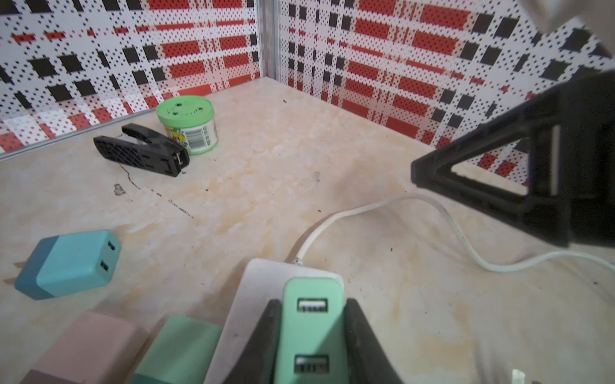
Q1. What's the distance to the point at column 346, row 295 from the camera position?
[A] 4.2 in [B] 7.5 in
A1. B

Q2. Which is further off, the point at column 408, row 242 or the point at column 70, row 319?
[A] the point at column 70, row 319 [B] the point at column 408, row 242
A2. B

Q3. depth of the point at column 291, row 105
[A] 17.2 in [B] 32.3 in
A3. A

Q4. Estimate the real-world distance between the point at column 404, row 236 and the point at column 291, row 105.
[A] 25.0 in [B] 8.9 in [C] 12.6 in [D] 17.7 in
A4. C

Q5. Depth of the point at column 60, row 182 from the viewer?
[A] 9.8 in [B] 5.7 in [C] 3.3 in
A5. A

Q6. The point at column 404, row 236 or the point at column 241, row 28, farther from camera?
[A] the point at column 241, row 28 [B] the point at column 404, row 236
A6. A

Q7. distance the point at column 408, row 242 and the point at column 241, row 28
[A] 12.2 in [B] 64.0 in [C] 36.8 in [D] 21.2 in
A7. D

